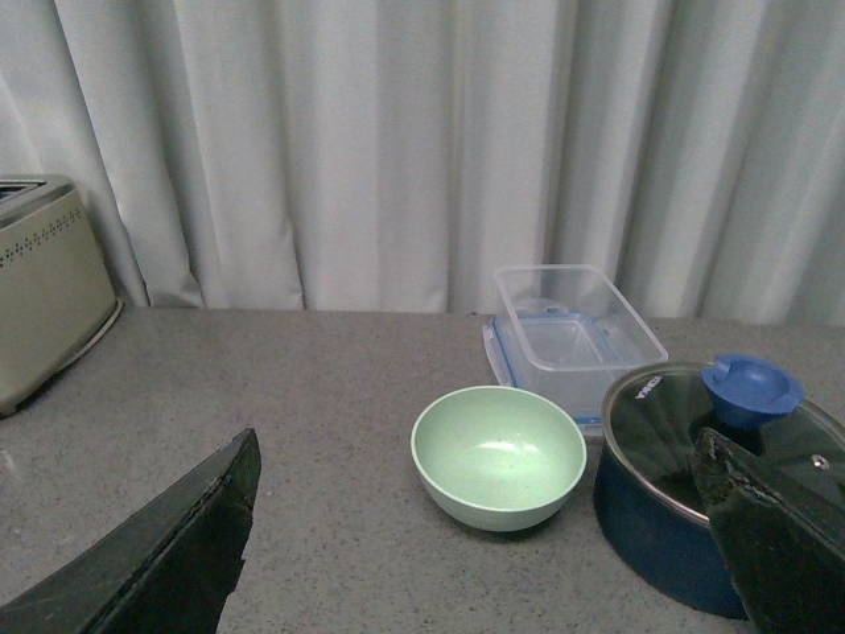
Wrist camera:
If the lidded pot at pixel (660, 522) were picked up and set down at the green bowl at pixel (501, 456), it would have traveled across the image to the left.
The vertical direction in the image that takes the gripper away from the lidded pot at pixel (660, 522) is up.
